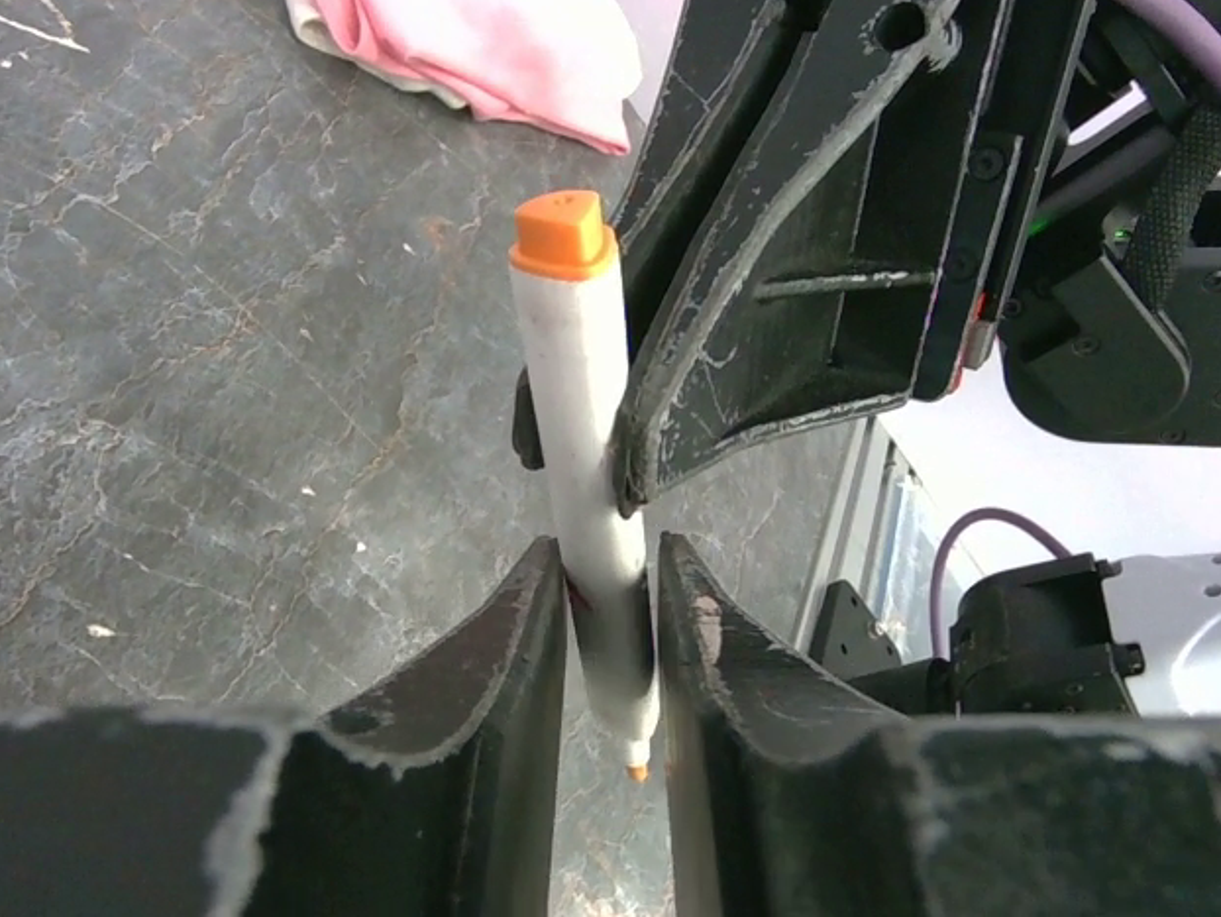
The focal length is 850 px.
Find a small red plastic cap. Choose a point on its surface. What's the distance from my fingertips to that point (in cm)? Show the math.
Where the fingertips would meet: at (610, 554), depth: about 14.9 cm
Small red plastic cap: at (564, 248), depth: about 9.5 cm
Ahead = object depth - fingertip depth = 9.5 - 14.9 = -5.4 cm
Right of the fingertips: about -0.4 cm
Down from the fingertips: about -4.1 cm
Straight-line distance = sqrt(ahead^2 + right^2 + down^2) = sqrt((-5.4)^2 + (-0.4)^2 + (-4.1)^2) = 6.8 cm
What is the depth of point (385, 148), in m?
0.357
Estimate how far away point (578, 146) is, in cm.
48.1
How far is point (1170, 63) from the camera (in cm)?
19.6
